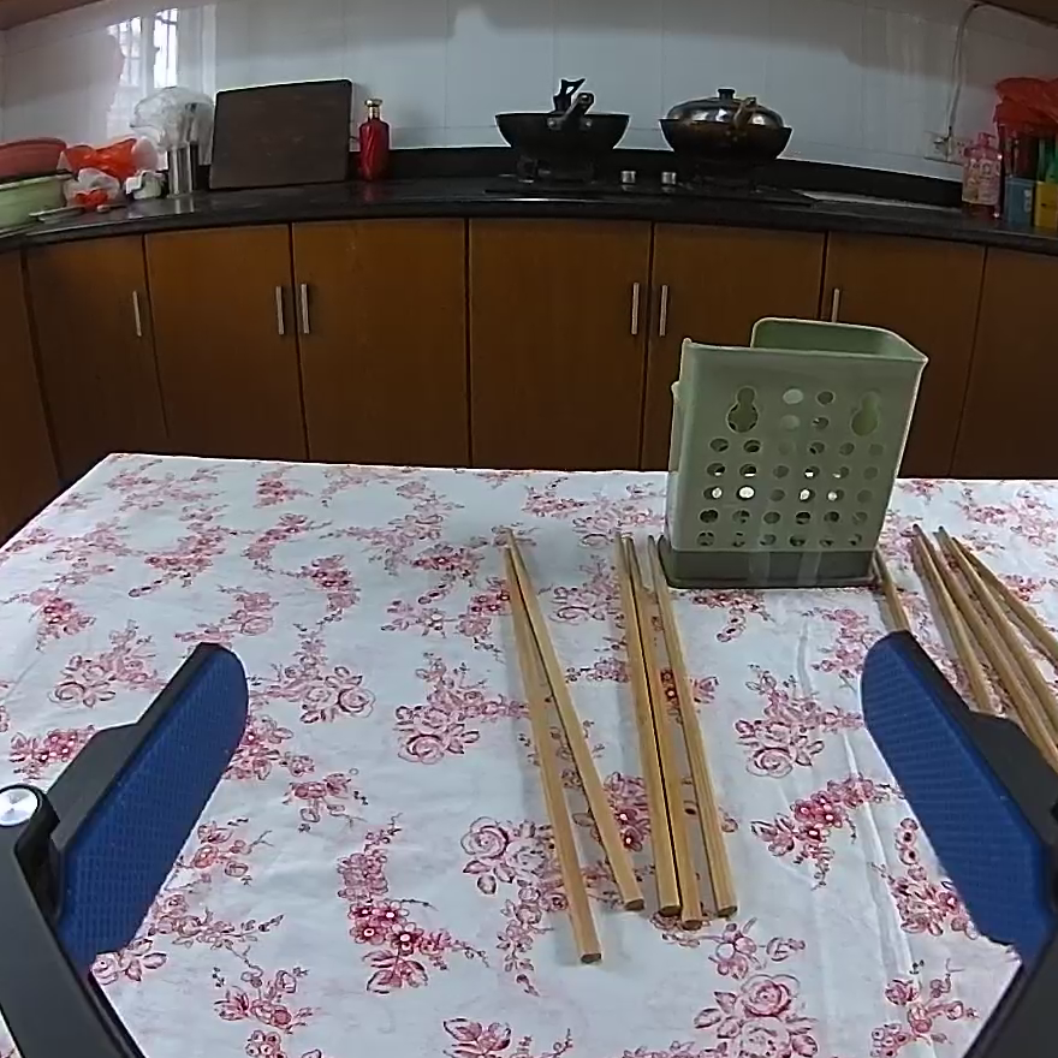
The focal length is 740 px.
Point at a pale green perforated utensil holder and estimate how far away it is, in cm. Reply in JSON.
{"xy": [788, 429], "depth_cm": 36.8}
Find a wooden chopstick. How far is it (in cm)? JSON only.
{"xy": [513, 560], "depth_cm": 42.0}
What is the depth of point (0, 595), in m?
0.341
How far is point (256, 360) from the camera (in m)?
1.532
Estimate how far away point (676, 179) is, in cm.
157.4
